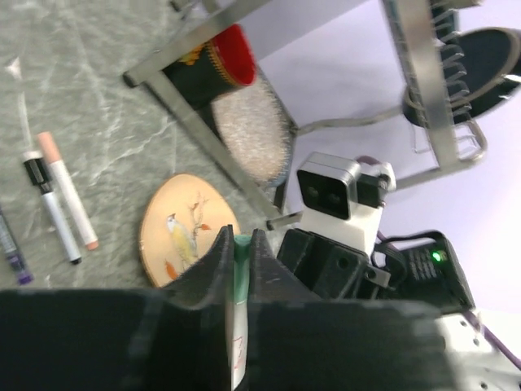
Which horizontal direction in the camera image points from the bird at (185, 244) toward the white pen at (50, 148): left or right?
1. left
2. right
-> 1
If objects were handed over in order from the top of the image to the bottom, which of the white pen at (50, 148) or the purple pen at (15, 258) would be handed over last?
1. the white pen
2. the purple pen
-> 2
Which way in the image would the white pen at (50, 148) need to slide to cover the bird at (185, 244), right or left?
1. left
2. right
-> 2
